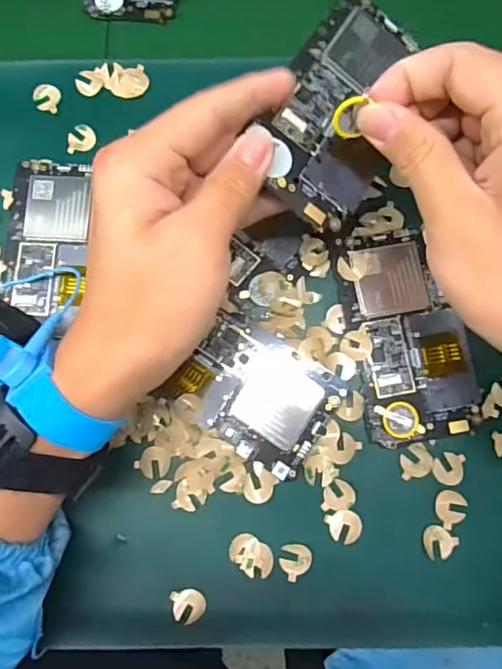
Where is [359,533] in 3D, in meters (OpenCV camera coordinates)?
(0.061, 0.110, 0.302)

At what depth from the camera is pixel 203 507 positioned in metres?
0.30

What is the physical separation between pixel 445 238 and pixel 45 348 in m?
0.18

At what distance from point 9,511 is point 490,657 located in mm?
395

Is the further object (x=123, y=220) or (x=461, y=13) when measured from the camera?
(x=461, y=13)

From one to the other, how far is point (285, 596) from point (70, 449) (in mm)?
147

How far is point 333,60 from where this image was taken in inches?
10.20

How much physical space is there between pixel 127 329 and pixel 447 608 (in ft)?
0.78

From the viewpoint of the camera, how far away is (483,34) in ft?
1.42

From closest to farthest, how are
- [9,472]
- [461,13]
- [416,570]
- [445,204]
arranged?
[445,204] < [9,472] < [416,570] < [461,13]

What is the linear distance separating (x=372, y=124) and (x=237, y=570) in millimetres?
242

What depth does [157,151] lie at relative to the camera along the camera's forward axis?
0.682ft

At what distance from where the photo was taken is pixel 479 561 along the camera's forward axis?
0.982 ft

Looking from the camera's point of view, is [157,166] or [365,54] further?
[365,54]

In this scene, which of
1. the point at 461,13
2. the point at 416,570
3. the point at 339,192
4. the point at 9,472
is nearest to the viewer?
the point at 9,472

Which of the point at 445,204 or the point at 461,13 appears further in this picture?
the point at 461,13

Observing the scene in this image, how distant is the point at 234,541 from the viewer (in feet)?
1.00

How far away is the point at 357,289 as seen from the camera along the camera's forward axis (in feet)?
1.03

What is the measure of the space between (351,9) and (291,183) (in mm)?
105

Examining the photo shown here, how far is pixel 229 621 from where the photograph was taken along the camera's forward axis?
300 millimetres

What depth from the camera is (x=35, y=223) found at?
0.32 meters

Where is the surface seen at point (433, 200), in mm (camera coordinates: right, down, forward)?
(73, -54, 207)

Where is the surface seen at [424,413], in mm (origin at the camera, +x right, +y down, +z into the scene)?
(100, 45, 306)
